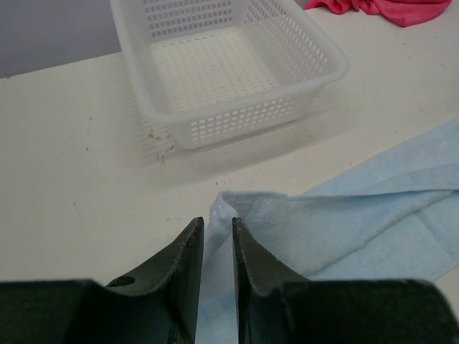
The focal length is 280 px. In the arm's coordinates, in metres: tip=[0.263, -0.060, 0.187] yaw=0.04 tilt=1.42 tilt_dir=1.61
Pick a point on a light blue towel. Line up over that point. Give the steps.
Light blue towel: at (383, 220)
Going straight down, the gripper lands at: (228, 289)
Error right in the picture: about 0.189 m
Error up in the picture: about 0.077 m
Picture right, in the arm's axes = (cos(yaw), sin(yaw)) = (cos(0.04), sin(0.04)) = (0.999, 0.040)
Picture up, in the arm's axes = (-sin(yaw), cos(yaw)) = (-0.040, 0.999)
Move = error right * picture right + error up * picture up = 0.189 * (0.999, 0.040) + 0.077 * (-0.040, 0.999) = (0.186, 0.084) m
New position = tip + move = (0.263, -0.060) + (0.186, 0.084) = (0.449, 0.024) m
Distance to move = sqrt(0.186^2 + 0.084^2) = 0.204 m
Lined up already (within 0.02 m)? 0.204 >= 0.02, so no
